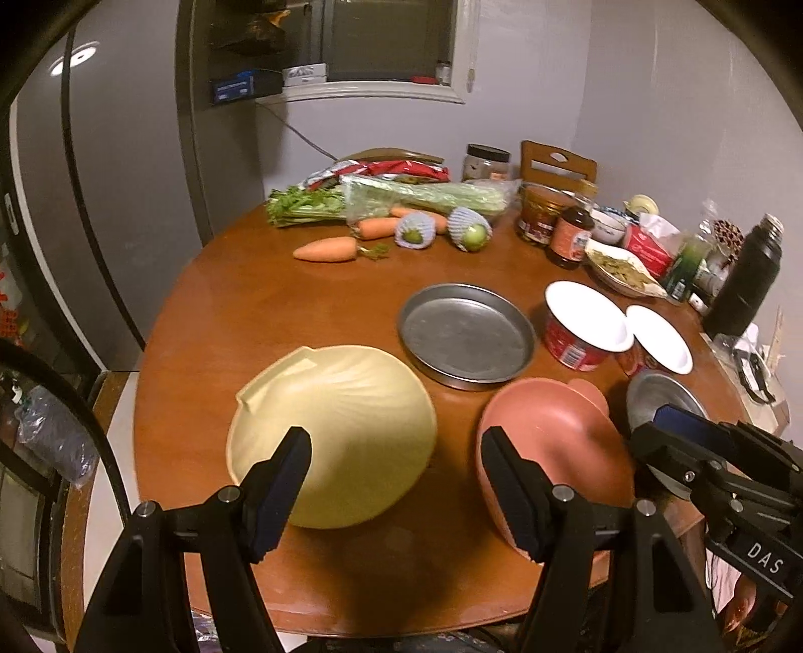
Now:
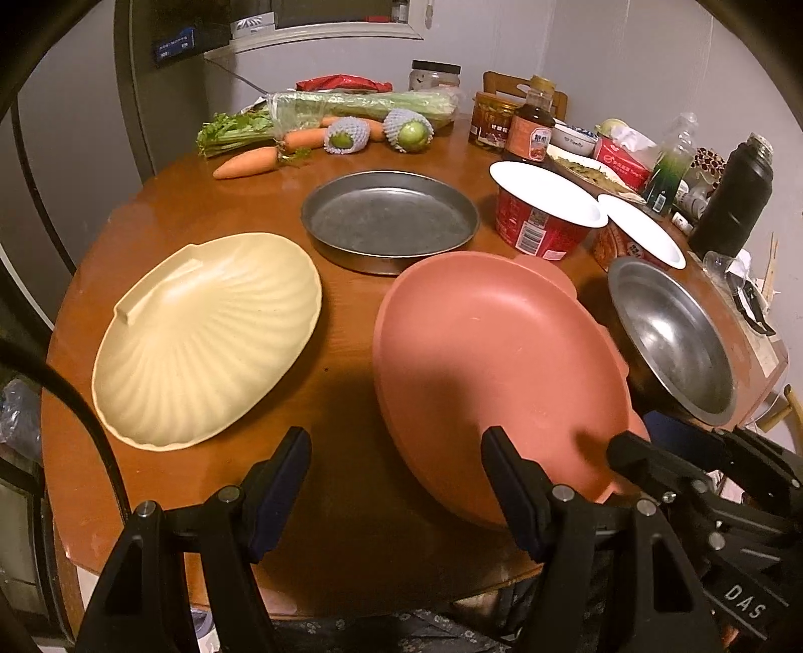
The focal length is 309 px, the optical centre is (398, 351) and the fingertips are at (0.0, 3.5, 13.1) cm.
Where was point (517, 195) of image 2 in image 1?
[567, 327]
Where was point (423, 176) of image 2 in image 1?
[489, 291]
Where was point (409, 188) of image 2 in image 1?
[476, 300]
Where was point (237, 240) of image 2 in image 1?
[348, 350]
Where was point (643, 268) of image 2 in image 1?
[656, 378]
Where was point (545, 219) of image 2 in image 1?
[586, 346]
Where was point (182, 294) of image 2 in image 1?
[299, 390]
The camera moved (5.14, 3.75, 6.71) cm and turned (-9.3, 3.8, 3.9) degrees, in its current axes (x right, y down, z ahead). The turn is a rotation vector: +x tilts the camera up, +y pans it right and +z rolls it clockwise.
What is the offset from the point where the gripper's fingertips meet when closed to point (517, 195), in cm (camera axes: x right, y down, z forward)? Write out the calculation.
In image 1: (567, 327)
Lens distortion: too large to triangulate
Depth ≈ 19.0 cm
Right of the camera ≈ 8.6 cm
Down from the camera ≈ -11.2 cm
Offset = (right, down, depth) - fingertips = (8.6, -11.2, 19.0) - (0.0, 3.5, 13.1) = (8.6, -14.7, 5.9) cm
Between the fingers? no
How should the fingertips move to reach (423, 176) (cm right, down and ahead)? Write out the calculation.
In image 1: (489, 291)
Lens distortion: too large to triangulate
Depth ≈ 25.5 cm
Right of the camera ≈ 2.3 cm
Down from the camera ≈ -16.3 cm
Offset = (right, down, depth) - fingertips = (2.3, -16.3, 25.5) - (0.0, 3.5, 13.1) = (2.3, -19.8, 12.4) cm
Between the fingers? no
